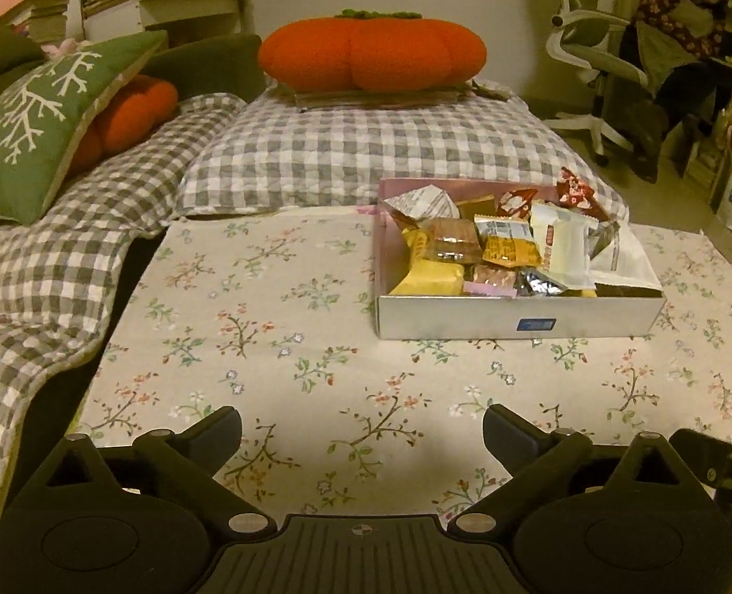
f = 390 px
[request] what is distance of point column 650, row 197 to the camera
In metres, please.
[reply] 1.247 metres
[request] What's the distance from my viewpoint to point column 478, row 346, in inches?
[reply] 11.6 inches
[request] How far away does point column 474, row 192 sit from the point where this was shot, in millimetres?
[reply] 404 millimetres
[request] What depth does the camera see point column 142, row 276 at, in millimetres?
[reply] 352 millimetres
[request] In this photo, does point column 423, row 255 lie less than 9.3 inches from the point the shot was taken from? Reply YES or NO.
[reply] NO
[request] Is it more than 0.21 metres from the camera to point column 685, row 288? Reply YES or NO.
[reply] YES
